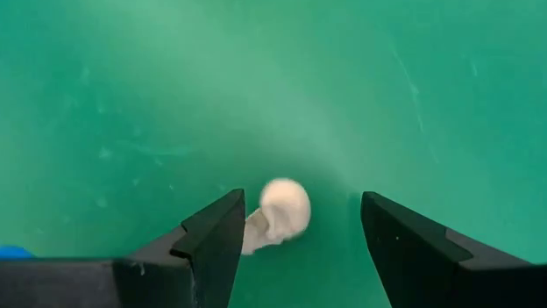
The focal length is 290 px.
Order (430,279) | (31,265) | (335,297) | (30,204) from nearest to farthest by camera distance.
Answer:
(31,265) → (430,279) → (335,297) → (30,204)

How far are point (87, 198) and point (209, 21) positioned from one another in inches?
4.09

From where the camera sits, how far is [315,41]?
13.4cm

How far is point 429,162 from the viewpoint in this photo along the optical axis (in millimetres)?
121

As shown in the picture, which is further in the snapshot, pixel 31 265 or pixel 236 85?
pixel 236 85

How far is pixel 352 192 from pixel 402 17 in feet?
0.28

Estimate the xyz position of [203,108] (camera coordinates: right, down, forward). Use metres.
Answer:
(-0.033, -0.022, 0.135)

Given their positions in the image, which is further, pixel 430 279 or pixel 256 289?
pixel 256 289

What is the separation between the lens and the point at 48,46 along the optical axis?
0.486 ft

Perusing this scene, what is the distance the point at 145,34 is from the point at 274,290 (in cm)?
13.7

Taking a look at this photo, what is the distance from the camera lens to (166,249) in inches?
2.52

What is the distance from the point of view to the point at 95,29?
14.7 cm

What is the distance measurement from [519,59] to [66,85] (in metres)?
0.21

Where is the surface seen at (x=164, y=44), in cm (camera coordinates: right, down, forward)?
(-5.4, -5.4, 14.2)

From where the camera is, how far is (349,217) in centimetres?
12.2

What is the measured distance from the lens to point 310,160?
12.7cm

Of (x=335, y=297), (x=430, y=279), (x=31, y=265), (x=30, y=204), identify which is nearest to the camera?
(x=31, y=265)

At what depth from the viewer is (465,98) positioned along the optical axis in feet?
0.40

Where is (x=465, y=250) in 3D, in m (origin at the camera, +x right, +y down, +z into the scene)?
(0.042, 0.021, 0.060)

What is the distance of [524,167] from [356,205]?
72mm

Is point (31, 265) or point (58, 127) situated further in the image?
point (58, 127)

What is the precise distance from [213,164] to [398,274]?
87mm

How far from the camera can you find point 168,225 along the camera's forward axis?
130 millimetres
